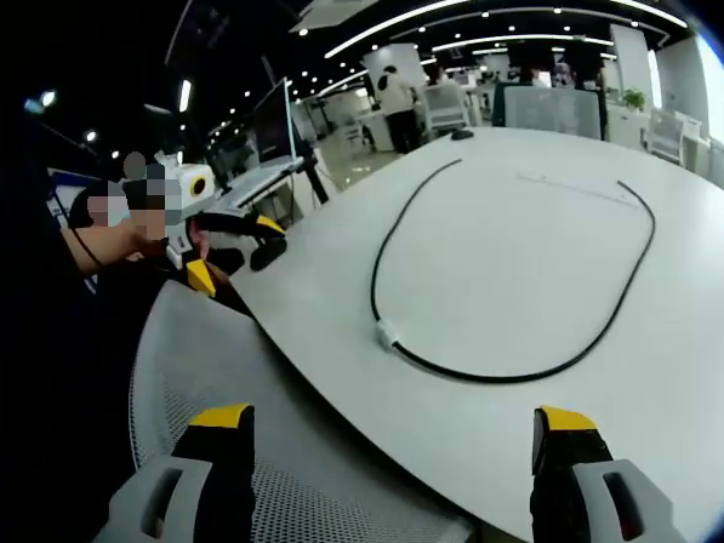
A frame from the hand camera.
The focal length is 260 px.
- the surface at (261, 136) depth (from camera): 74.9 cm.
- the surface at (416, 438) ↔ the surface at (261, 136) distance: 92.2 cm.
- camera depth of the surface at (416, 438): 18.5 cm.
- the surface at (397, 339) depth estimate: 26.4 cm.
